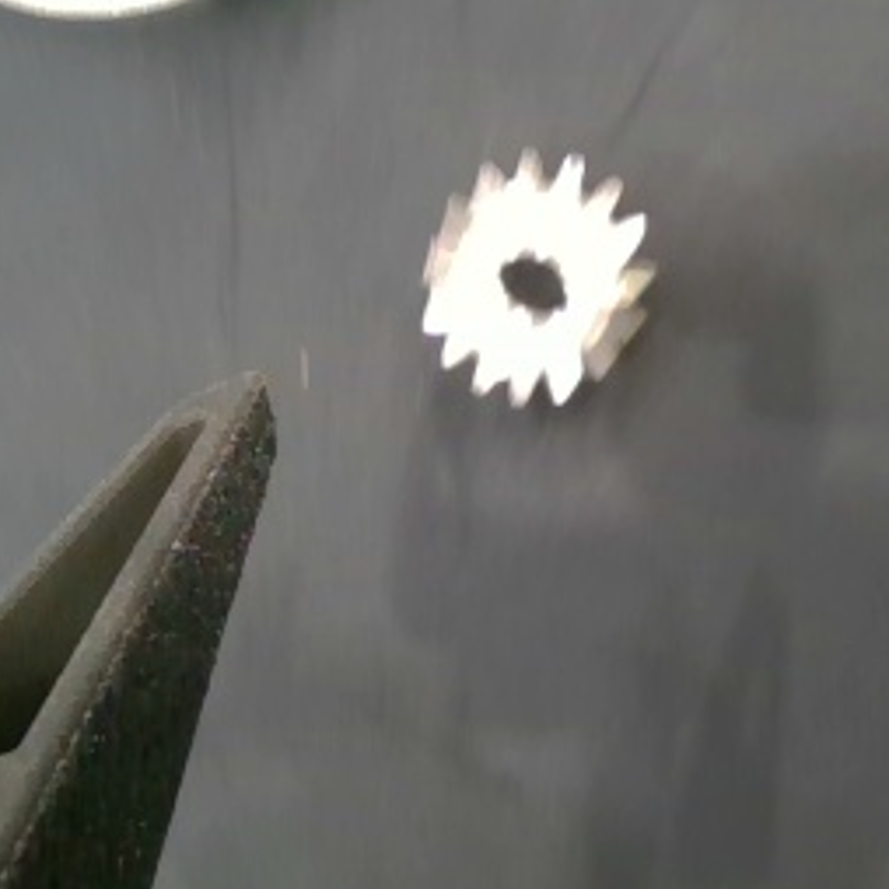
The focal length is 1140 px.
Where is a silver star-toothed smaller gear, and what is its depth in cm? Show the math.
Pixel: (540, 281)
Opposite edges: (433, 252), (633, 302)
Apparent span = sqrt((633 - 433)**2 + (302 - 252)**2) = 206 px
Physical span ~ 4.0 cm
Distance = focal length * physical span / apparent span = 1140 * 4.0 / 206 = 22.1 cm
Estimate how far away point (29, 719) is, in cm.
8.6
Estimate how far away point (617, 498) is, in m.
0.242
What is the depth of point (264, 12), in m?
0.234
